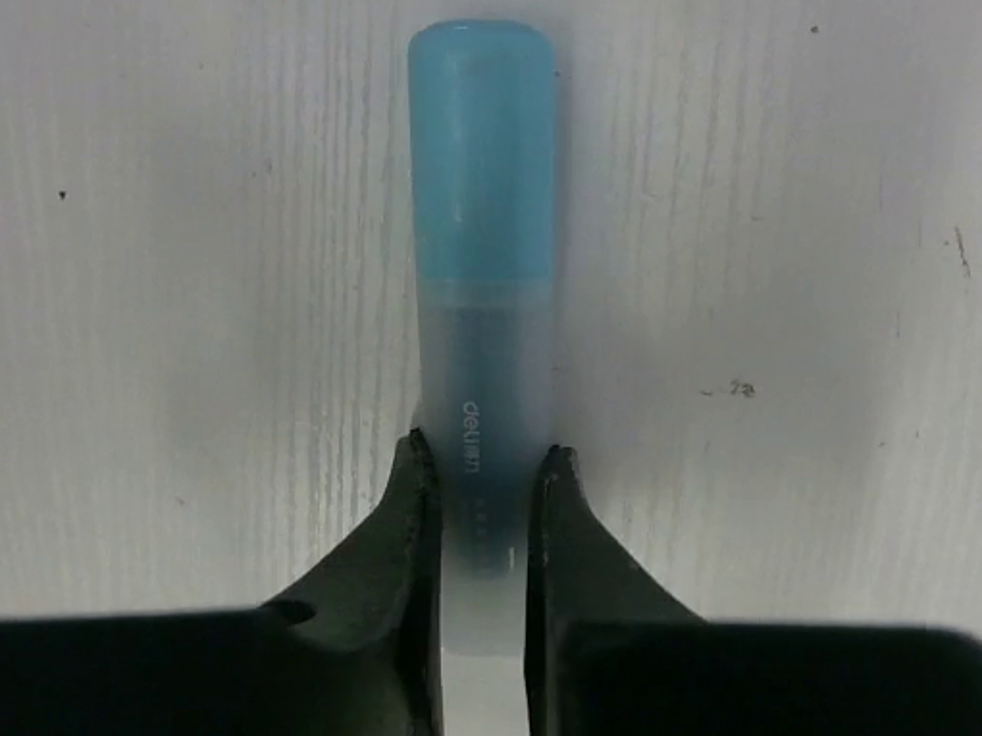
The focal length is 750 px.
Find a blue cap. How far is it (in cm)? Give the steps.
Location: (484, 106)
Edges: (482, 22), (482, 280)
Apparent size = 280 - 22 = 258 px
Real size: about 4.1 cm
Depth = focal length * real size / apparent size = 750 * 4.1 / 258 = 11.9 cm
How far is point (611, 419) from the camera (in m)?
0.150
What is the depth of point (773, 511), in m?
0.154
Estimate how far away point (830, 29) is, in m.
0.133
